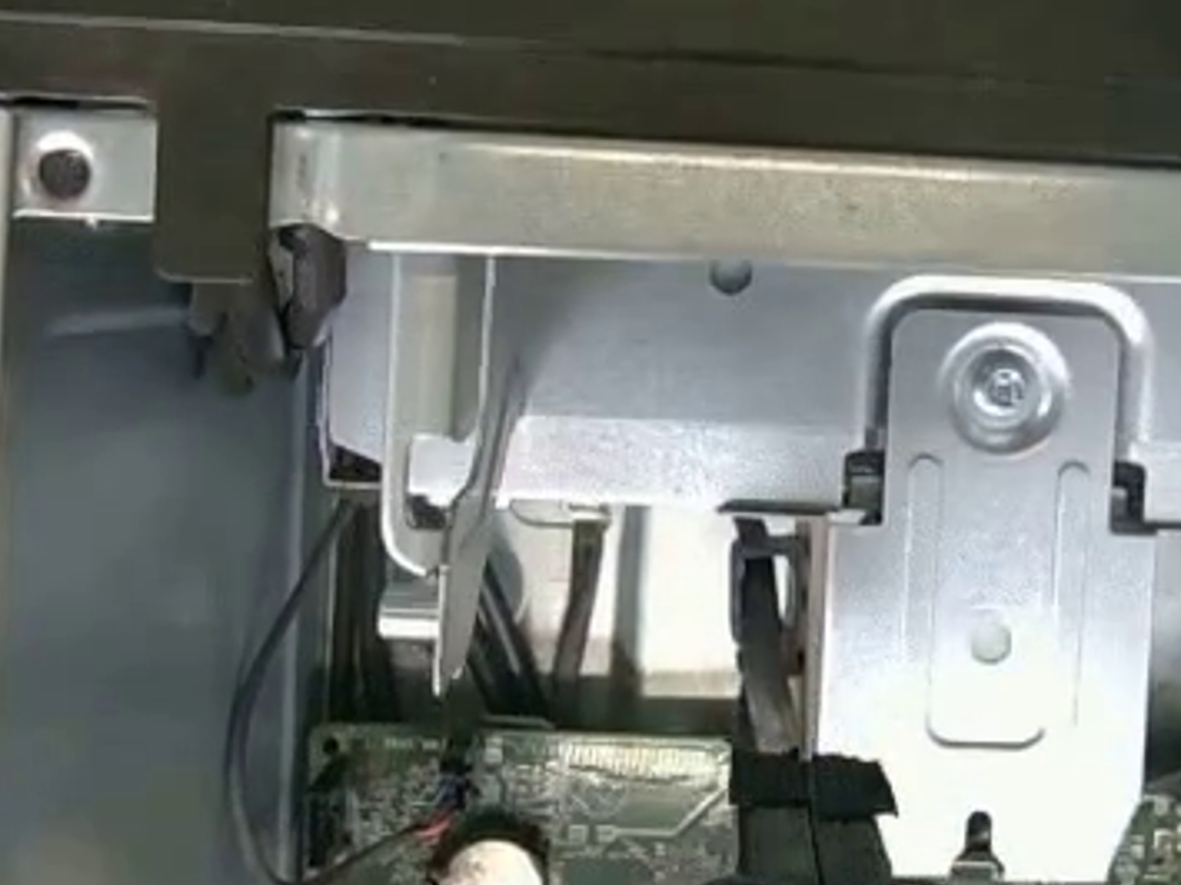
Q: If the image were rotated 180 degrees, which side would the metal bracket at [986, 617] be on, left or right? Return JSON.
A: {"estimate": "left"}
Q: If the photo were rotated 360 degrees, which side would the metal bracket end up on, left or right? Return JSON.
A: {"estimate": "right"}
